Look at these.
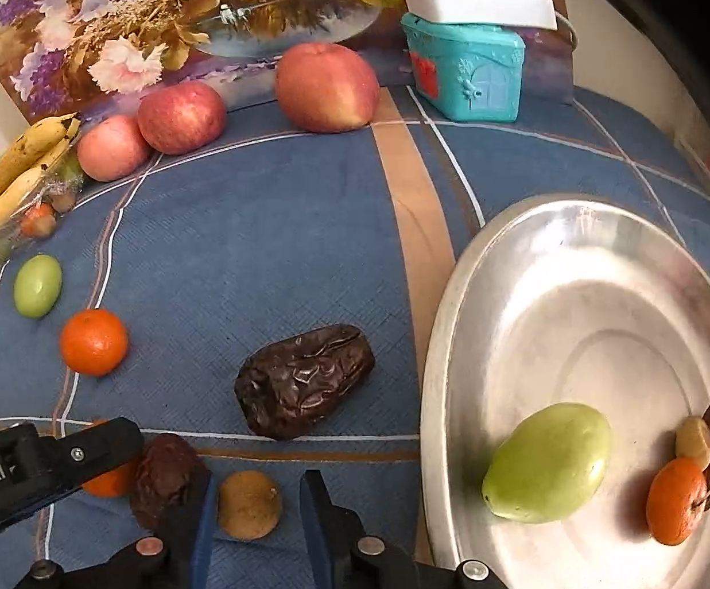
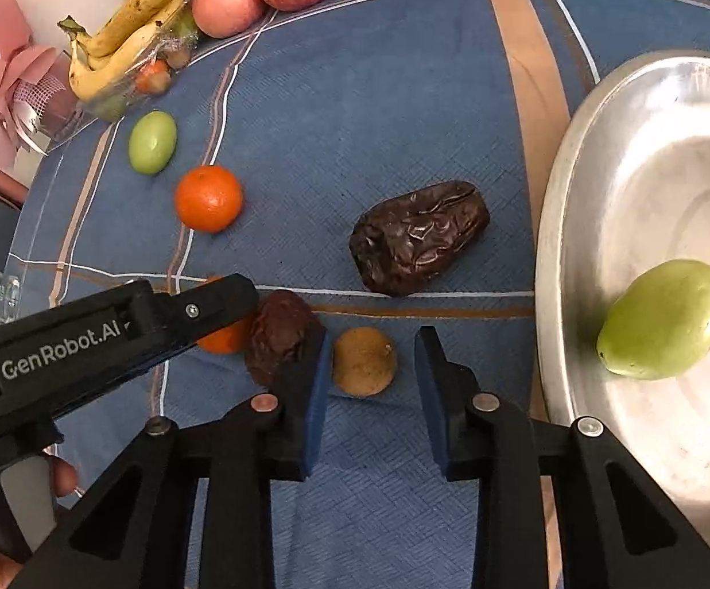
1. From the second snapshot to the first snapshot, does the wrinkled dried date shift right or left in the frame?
left
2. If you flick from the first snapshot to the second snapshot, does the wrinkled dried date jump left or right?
right
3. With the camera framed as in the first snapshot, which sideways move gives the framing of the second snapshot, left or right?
left
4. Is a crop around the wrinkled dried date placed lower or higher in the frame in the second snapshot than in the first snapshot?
higher
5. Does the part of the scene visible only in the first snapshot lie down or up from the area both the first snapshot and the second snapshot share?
up
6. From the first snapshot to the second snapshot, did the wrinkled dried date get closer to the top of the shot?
yes
